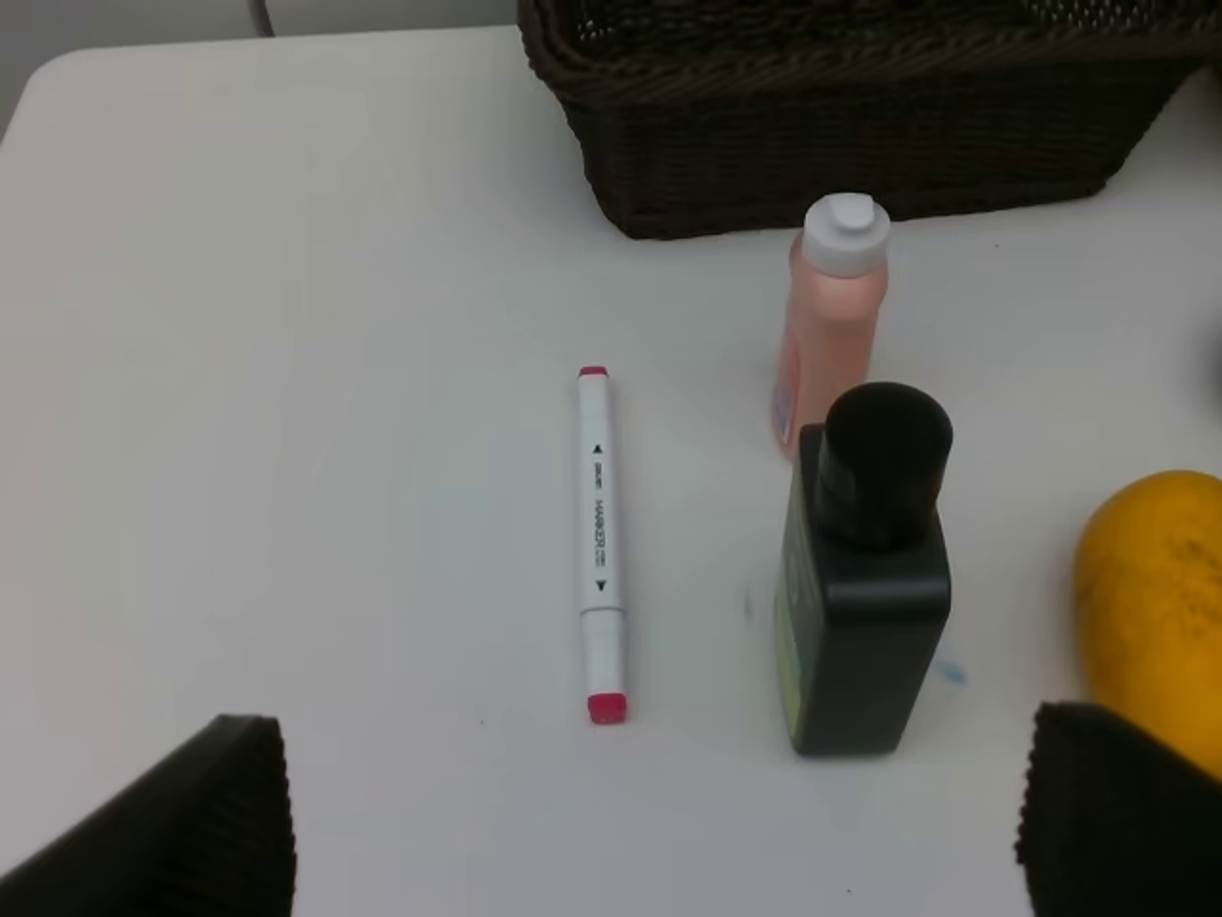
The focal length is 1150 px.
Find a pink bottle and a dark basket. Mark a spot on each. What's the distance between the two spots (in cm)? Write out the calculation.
Pink bottle: pixel (833, 323), depth ≈ 38.9 cm
Dark basket: pixel (841, 115), depth ≈ 46.9 cm
Difference in the image plane ≈ 9.5 cm
Depth difference = 46.9 − 38.9 = 8.0 cm
Distance = √(difference in the image plane² + depth difference²) = √(9.5² + 8.0²) = 12.4 cm
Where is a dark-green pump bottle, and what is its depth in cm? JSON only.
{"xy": [867, 572], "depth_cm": 30.1}
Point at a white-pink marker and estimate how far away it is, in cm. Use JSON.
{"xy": [600, 547], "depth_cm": 41.5}
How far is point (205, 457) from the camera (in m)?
0.461
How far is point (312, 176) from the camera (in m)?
0.563
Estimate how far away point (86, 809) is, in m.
0.376
